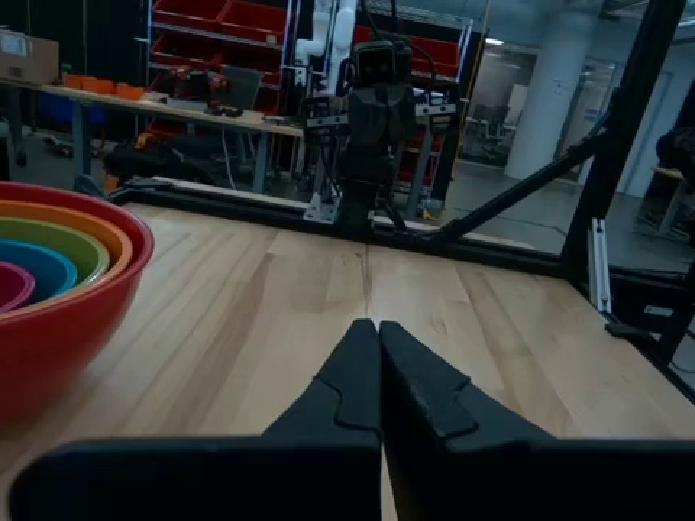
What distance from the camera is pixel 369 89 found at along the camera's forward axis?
0.554 metres

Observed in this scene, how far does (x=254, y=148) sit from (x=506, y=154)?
124.39 inches

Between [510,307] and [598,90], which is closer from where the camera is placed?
[510,307]

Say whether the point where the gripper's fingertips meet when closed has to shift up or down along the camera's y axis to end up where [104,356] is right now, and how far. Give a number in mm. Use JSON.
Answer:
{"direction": "down", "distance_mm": 60}

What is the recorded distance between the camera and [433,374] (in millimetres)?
77

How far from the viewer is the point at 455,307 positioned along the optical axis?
0.601 metres

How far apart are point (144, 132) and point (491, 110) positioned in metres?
3.685

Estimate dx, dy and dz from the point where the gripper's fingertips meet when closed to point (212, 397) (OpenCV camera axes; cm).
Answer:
(-11.5, 8.6, 25.2)

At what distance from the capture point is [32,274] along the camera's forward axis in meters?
0.354

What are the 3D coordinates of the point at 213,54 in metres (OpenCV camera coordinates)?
(-1.063, -1.637, 3.714)

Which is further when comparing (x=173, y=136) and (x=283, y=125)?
(x=173, y=136)

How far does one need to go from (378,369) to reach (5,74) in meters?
3.367

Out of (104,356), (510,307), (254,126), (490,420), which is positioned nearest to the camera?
(490,420)

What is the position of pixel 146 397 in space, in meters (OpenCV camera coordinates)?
(-0.151, 0.103, 0.348)

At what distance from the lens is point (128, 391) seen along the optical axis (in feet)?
1.148

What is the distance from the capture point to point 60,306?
241mm

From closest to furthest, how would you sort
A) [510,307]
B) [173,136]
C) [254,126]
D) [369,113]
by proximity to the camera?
1. [369,113]
2. [510,307]
3. [254,126]
4. [173,136]

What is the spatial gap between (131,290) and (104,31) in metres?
4.307

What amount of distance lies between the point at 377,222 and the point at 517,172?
196.08 inches

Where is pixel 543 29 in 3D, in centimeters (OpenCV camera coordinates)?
(213.2, -250.9, 508.9)

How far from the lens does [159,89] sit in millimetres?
3238

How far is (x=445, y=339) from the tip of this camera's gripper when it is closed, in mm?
423

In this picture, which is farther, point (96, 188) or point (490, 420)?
point (96, 188)

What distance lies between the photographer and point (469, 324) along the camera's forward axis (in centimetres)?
56.3

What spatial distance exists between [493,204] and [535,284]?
14.4cm

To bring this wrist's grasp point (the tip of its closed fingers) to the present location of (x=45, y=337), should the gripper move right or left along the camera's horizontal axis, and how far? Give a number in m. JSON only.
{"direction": "left", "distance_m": 0.169}

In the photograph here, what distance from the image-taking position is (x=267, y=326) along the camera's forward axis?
475 millimetres
